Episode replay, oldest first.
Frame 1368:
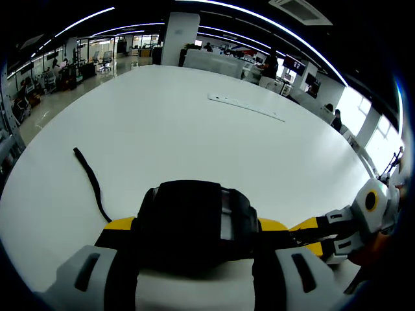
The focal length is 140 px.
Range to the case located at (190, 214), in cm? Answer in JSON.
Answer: {"estimate_cm": 6.4}
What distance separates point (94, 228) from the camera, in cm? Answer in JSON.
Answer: {"estimate_cm": 9.8}
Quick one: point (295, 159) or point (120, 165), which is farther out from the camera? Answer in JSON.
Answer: {"estimate": "point (295, 159)"}
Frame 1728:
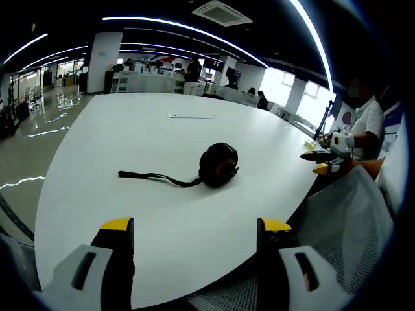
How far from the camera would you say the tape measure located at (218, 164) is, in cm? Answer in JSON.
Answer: {"estimate_cm": 27.0}
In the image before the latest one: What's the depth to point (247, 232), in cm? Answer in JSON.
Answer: {"estimate_cm": 6.7}
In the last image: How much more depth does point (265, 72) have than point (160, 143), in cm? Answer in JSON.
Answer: {"estimate_cm": 473.5}
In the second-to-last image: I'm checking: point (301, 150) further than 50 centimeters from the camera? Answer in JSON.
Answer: {"estimate": false}
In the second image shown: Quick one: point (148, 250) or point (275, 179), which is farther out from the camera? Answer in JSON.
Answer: {"estimate": "point (275, 179)"}
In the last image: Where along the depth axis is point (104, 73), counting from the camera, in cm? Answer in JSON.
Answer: {"estimate_cm": 310.6}
